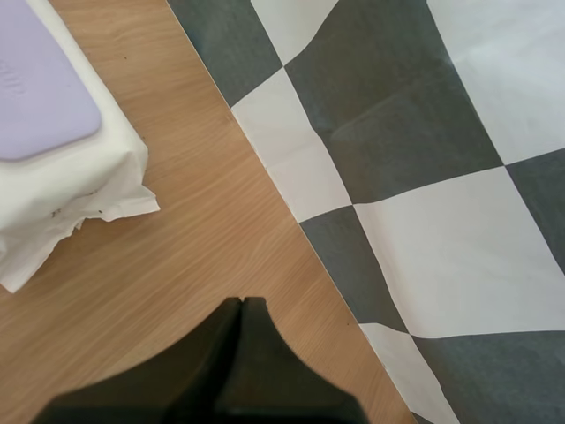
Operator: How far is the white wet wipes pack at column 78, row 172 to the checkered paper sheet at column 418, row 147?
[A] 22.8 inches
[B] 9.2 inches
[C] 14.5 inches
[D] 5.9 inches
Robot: [B] 9.2 inches
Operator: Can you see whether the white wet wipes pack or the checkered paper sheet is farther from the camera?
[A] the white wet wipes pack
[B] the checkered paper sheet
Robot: [B] the checkered paper sheet
